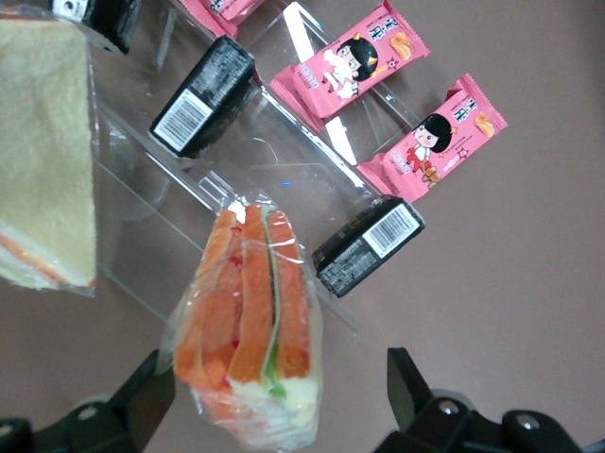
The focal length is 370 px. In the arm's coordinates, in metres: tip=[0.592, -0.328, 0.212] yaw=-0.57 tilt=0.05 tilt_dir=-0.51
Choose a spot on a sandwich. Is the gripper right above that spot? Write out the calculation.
Sandwich: pixel (248, 322)
Going straight down, the gripper lands at: (283, 351)
Gap right in the image ≈ -0.012 m
Gap up in the image ≈ 0.019 m
Image right, in the arm's axes = (cos(yaw), sin(yaw)) = (cos(-0.57), sin(-0.57)) = (0.842, -0.540)
Image up, in the arm's axes = (-sin(yaw), cos(yaw)) = (0.540, 0.842)
Move = gap right × image right + gap up × image up = -0.012 × (0.842, -0.540) + 0.019 × (0.540, 0.842) = (0.000, 0.022) m
Target = tip + move = (0.592, -0.328) + (0.000, 0.022) = (0.592, -0.306) m
Length of the move = √(0.000² + 0.022²) = 0.022 m
Lined up (within 0.02 m)? 0.022 ≥ 0.02, so no
